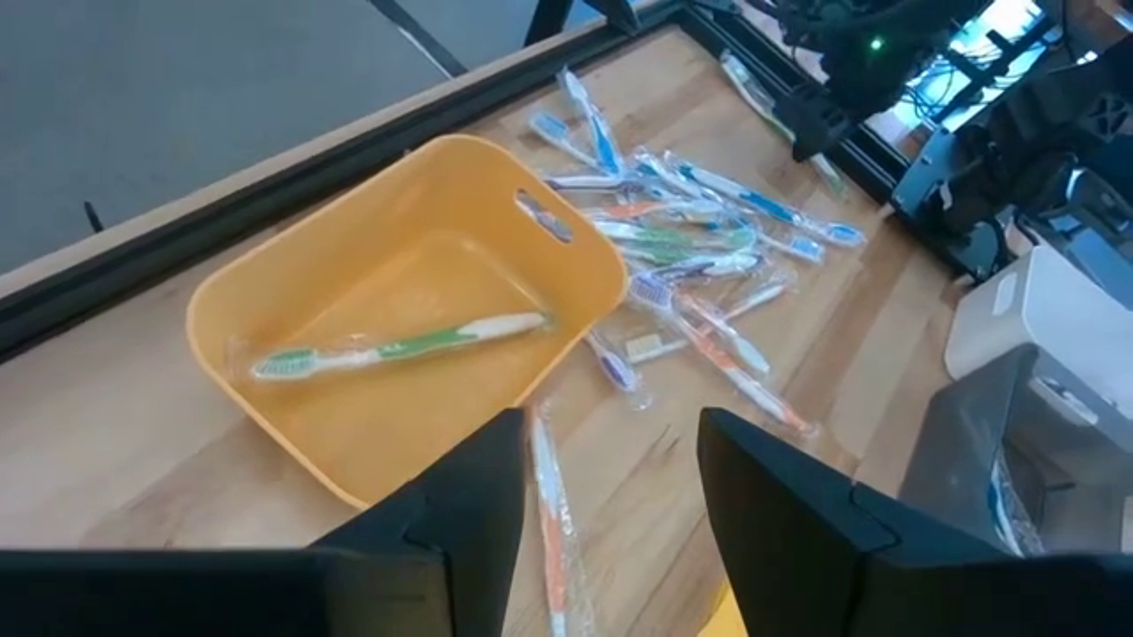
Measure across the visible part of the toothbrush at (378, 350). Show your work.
Physical size ≈ 18.0 cm
Opposite edges: (251, 372), (548, 323)
Size in pixels = √((548 - 251)² + (372 - 323)²) = 301 px
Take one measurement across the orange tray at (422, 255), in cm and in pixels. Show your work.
Physical size ≈ 21.4 cm
Opposite edges: (254, 416), (563, 201)
Size in pixels = √((563 - 254)² + (416 - 201)²) = 376 px
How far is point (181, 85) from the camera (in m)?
1.415
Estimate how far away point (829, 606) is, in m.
0.063
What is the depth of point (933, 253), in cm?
60.0
